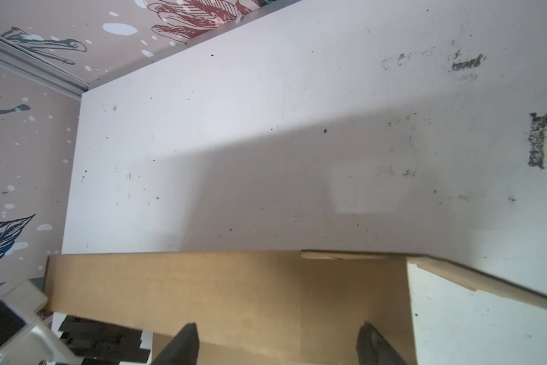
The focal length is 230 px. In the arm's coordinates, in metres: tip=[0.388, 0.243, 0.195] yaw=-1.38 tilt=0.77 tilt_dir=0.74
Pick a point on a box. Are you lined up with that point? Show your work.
Box: at (280, 310)
Where the gripper would land if lowered straight down: (295, 320)
Offset right in the image ≈ -0.007 m
Offset up in the image ≈ 0.003 m
Image right, in the arm's axes = (cos(yaw), sin(yaw)) = (cos(-1.38), sin(-1.38)) = (0.190, -0.982)
Image up, in the arm's axes = (-sin(yaw), cos(yaw)) = (0.982, 0.190)
Move = offset right * image right + offset up * image up = -0.007 * (0.190, -0.982) + 0.003 * (0.982, 0.190) = (0.002, 0.007) m
Target = tip + move = (0.388, 0.243) + (0.002, 0.007) = (0.390, 0.250) m
Length of the move = sqrt(0.002^2 + 0.007^2) = 0.007 m
Lined up (within 0.02 m)? 0.007 < 0.02, so yes
